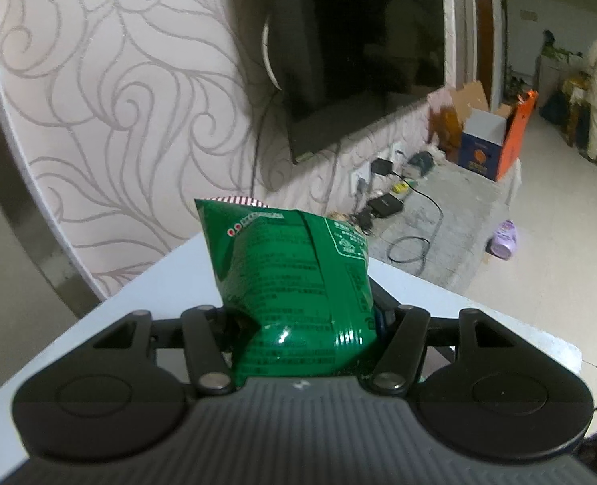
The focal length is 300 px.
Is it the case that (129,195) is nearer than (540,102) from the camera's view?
Yes

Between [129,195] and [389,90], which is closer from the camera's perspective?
[129,195]

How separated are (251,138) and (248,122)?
0.114ft

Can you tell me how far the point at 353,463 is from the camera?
0.04m

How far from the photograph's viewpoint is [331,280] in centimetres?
9.5

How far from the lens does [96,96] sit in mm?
329

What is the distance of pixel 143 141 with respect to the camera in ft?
1.38

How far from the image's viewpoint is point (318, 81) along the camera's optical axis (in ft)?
1.73

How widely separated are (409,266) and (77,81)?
875 mm

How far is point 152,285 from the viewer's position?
367 mm

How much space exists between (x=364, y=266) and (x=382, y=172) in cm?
89.9

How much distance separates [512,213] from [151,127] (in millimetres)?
2054

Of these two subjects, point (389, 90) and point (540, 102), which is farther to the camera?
point (540, 102)

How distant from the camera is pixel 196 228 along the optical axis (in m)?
0.57

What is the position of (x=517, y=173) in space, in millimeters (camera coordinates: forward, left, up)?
(1224, -1154, 344)

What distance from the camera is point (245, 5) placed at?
0.42 meters

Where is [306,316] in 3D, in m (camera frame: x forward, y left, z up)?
(0.084, -0.002, -0.021)

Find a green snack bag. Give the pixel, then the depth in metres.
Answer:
(294,273), 0.093 metres
